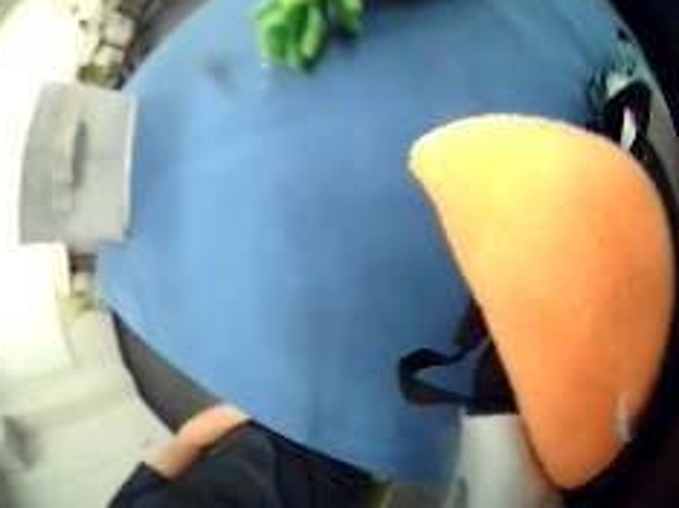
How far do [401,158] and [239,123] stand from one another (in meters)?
0.111

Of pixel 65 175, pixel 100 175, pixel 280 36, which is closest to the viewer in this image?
pixel 280 36

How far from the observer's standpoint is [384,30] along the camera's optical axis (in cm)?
8.9

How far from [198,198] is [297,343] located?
13.3 centimetres

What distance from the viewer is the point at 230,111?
129 mm

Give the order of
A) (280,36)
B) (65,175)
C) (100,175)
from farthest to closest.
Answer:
1. (100,175)
2. (65,175)
3. (280,36)

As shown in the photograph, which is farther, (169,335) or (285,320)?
(169,335)

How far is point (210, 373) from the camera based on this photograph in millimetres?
179

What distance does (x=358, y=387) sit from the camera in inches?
4.99

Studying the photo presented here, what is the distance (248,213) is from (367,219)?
0.076 meters

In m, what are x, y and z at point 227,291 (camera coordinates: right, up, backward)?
(-0.079, -0.030, -0.152)

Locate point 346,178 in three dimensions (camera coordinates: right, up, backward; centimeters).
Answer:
(0.5, 3.7, -11.2)

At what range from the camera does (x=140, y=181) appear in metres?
0.188

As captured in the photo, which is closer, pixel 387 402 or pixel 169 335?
pixel 387 402

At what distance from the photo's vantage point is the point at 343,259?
0.119 meters

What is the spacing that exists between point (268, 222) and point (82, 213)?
0.256m

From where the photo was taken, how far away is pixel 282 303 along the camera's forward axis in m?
0.136

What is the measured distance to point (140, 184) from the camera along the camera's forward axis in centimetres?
18.8

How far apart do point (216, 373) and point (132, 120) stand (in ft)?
1.146

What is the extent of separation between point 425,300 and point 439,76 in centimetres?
10.4

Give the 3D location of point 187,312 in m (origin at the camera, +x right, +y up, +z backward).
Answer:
(-0.135, -0.061, -0.176)

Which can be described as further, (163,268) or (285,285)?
(163,268)

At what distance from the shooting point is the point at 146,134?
0.576ft
